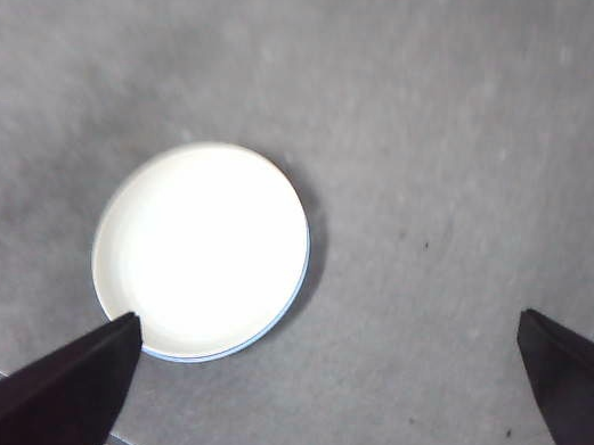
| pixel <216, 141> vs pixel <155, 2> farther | pixel <155, 2> |
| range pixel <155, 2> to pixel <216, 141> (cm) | 24.0 |
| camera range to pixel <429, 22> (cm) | 57.3 |
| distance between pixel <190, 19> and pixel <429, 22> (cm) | 29.3 |
